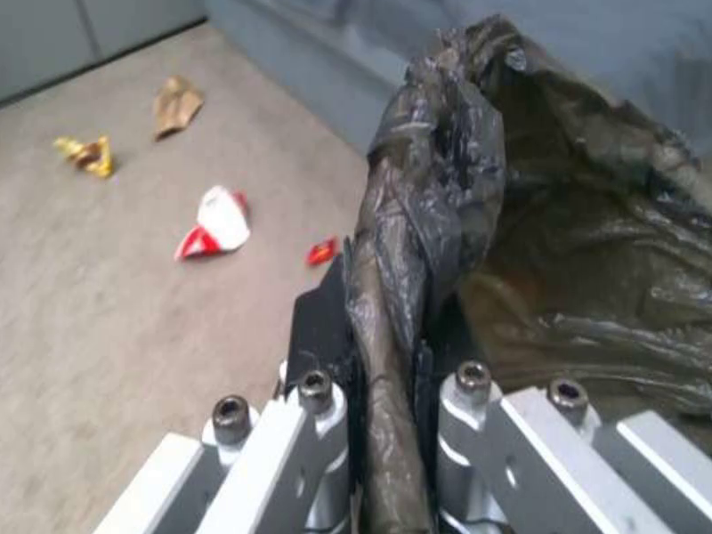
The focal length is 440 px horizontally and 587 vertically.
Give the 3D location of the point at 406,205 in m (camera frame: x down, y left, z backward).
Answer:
(-0.015, -0.016, -0.139)

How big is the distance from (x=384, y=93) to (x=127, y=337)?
0.559m

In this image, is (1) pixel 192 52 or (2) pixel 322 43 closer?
(2) pixel 322 43

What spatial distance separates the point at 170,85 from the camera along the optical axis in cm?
120.2

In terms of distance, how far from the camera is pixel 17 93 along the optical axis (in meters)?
1.390

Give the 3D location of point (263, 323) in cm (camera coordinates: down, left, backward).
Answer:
(7.0, 15.1, -70.7)

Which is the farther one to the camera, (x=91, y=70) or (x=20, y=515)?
(x=91, y=70)

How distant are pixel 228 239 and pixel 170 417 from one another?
287 millimetres

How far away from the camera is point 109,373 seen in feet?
2.193

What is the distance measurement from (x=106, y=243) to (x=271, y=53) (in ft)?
1.934

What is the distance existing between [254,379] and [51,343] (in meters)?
0.398

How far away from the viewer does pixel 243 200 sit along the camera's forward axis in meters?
0.904

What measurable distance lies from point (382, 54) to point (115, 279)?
59.2cm

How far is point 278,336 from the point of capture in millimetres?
689

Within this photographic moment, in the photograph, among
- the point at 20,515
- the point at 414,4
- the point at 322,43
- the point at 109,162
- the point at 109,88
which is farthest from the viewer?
the point at 109,88

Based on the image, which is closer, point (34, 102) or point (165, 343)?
point (165, 343)

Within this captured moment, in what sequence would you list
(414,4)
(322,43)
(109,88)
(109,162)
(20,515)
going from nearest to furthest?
(20,515) < (414,4) < (322,43) < (109,162) < (109,88)

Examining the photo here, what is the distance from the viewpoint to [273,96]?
1.208 metres

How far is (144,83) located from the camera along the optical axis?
4.461ft

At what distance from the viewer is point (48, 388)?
66.9cm

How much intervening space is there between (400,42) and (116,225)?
66.2 cm

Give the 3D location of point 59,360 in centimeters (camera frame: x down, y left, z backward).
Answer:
(12.0, 50.3, -70.5)

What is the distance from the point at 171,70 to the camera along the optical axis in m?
1.395
